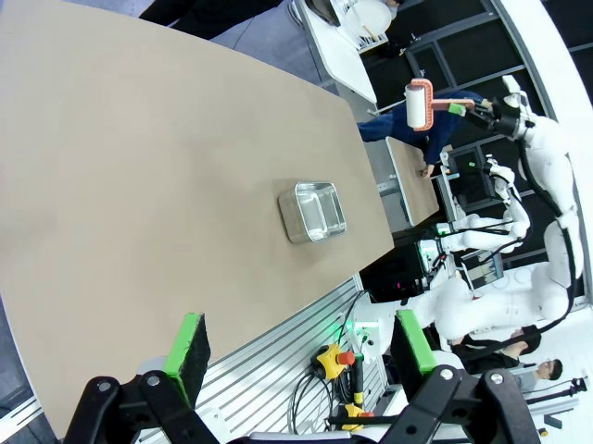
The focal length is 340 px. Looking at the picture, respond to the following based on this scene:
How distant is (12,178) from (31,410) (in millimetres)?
288

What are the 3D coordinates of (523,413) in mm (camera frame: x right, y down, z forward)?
(68, 56, 73)

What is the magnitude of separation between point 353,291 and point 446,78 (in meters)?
4.358

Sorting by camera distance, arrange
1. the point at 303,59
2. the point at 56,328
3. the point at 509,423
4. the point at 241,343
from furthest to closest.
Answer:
the point at 303,59, the point at 241,343, the point at 56,328, the point at 509,423

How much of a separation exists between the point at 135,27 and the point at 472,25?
4.885 metres

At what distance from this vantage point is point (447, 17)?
3.859 m

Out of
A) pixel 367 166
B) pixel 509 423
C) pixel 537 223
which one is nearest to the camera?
pixel 509 423

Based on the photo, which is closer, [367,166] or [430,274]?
[367,166]

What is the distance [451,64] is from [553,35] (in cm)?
162.6

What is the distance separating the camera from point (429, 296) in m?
1.015

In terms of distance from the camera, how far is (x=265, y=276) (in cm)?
59.7

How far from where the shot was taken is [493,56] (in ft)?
11.927

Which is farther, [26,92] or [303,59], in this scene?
[303,59]

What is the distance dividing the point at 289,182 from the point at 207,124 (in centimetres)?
23.9

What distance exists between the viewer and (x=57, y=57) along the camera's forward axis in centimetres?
34.4

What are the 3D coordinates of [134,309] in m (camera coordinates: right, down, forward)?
(-0.200, 0.103, 0.380)

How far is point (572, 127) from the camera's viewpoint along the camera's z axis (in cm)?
307.9

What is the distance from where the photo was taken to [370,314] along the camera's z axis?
43.08 inches

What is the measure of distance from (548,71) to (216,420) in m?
4.854

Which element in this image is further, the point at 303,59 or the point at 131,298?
the point at 303,59

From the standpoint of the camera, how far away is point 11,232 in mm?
271

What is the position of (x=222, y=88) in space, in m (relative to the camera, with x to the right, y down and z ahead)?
(-0.147, -0.282, 0.632)

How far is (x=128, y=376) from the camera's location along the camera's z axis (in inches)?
13.52
